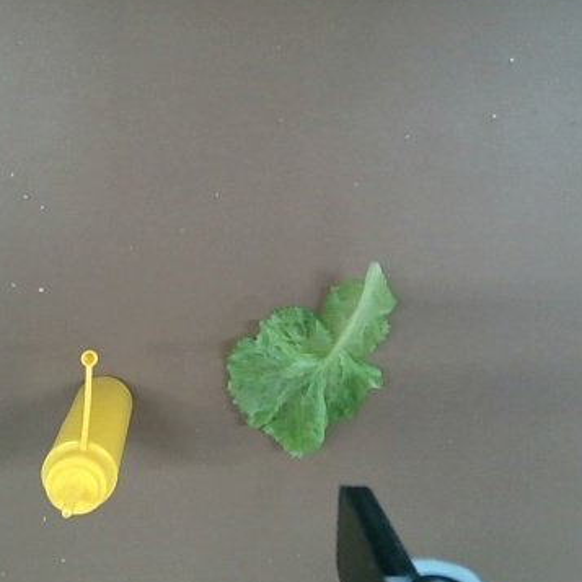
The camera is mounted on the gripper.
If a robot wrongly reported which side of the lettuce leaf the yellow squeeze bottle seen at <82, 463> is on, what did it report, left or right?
right
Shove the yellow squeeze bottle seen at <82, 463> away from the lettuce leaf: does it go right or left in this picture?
left
